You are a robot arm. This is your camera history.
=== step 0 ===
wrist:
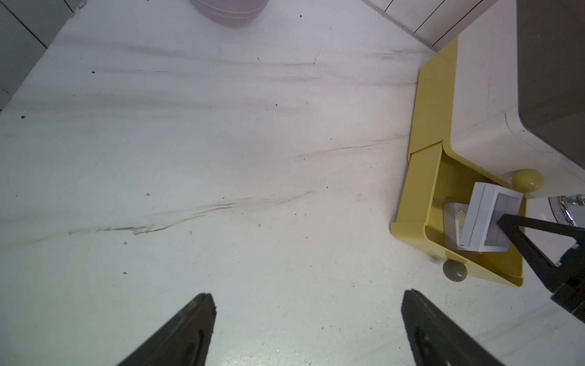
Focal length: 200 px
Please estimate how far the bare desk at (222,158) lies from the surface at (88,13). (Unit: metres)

about 0.19 m

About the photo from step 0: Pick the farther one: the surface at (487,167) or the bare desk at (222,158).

the surface at (487,167)

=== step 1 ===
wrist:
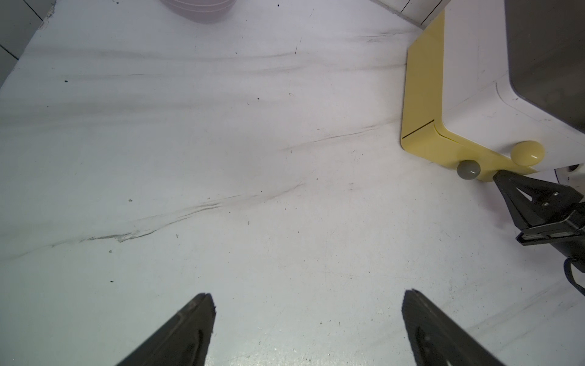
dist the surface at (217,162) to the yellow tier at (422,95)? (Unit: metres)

about 0.30 m

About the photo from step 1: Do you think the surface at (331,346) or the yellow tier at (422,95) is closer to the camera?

the surface at (331,346)

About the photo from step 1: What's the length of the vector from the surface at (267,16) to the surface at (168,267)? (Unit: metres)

about 0.32 m

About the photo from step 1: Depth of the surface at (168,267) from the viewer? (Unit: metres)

about 0.20 m

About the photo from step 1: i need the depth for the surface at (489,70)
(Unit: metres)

about 0.22 m

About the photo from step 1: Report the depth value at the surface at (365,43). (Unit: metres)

about 0.34 m

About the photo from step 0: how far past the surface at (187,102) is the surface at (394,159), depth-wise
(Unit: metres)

about 0.10 m

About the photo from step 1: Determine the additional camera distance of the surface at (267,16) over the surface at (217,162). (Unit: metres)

about 0.05 m

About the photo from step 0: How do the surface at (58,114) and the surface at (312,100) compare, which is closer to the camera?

the surface at (58,114)

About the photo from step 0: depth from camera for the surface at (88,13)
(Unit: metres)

about 0.21 m

